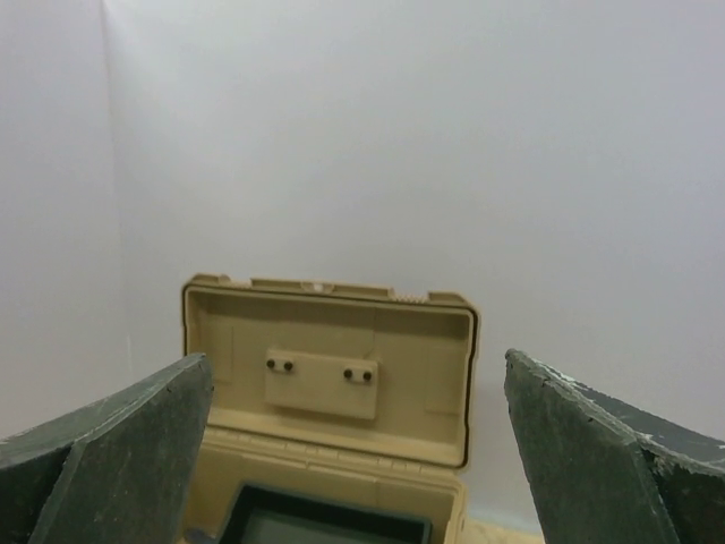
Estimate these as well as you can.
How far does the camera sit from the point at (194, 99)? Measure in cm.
Roughly 90.1cm
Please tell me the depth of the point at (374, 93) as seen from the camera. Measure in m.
Roughly 0.780m
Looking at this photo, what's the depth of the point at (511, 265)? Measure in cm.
Roughly 75.3cm
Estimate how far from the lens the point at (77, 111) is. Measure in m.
Roughly 0.942m
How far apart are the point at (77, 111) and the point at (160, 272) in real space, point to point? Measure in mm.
Roughly 345mm
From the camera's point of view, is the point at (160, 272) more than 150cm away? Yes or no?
No
